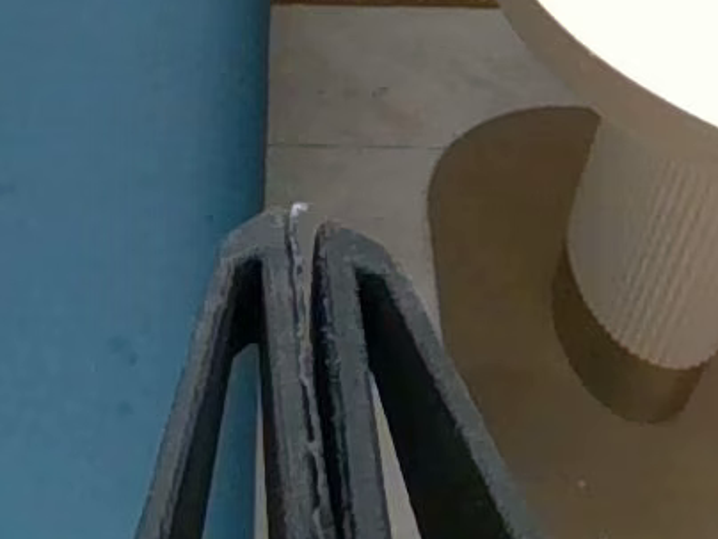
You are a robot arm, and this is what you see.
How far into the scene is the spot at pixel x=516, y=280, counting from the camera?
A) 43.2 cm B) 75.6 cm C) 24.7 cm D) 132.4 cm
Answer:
D) 132.4 cm
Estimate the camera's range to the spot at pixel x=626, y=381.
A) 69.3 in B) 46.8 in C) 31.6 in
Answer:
B) 46.8 in
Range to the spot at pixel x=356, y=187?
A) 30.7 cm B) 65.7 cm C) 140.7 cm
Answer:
C) 140.7 cm
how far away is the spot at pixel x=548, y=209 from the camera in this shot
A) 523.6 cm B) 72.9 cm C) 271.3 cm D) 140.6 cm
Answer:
D) 140.6 cm
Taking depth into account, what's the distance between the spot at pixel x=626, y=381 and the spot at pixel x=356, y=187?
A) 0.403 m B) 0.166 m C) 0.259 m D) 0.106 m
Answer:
A) 0.403 m
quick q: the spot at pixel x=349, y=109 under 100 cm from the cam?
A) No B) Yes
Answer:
A) No
